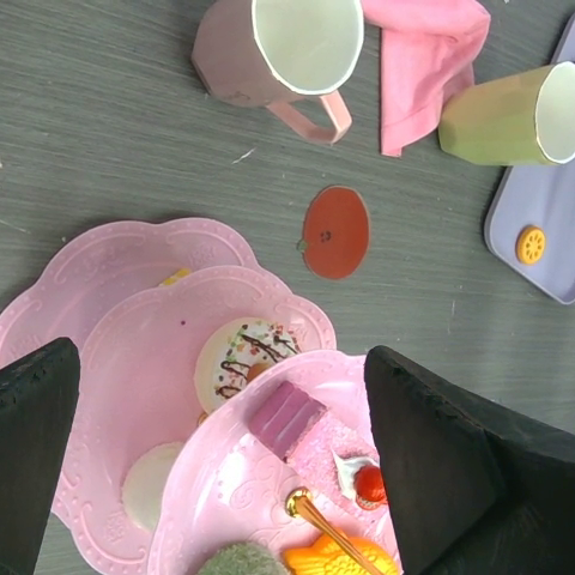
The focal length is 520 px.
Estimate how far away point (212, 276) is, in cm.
30.5
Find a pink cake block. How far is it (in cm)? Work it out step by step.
Pixel: (289, 413)
Endpoints: (266, 445), (305, 393)
Apparent size = √((305 - 266)² + (445 - 393)²) = 65 px
Actual size ≈ 2.5 cm
Depth = focal length × actual size / apparent size = 520 × 2.5 / 65 = 20.0 cm
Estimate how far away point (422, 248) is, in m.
0.539
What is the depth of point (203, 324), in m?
0.316
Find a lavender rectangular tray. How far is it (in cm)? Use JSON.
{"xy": [557, 198], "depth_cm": 62.9}
